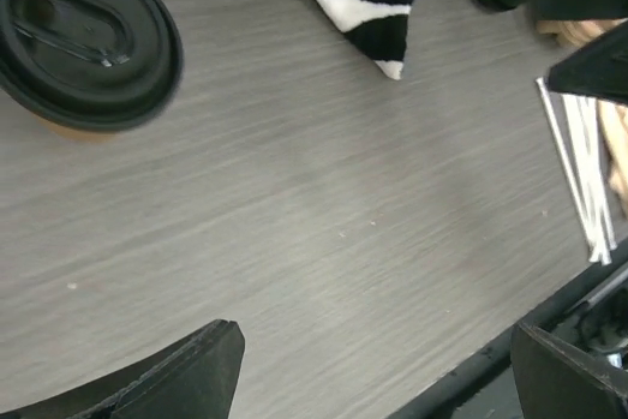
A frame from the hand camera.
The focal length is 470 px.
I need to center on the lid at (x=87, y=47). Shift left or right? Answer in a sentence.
Relative to the end effector, the lid at (x=87, y=47) falls on the left.
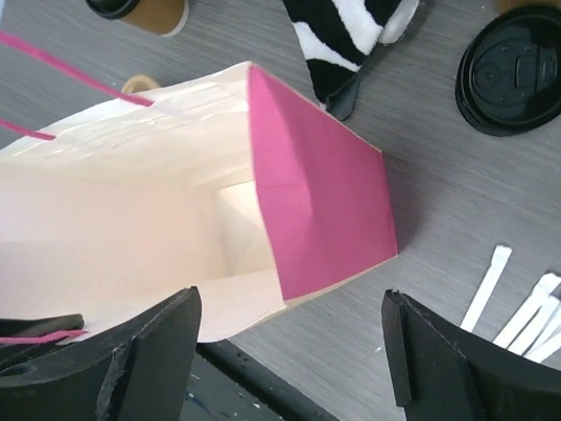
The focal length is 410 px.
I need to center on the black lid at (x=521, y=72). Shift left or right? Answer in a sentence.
Relative to the end effector, the black lid at (x=521, y=72) falls on the right.
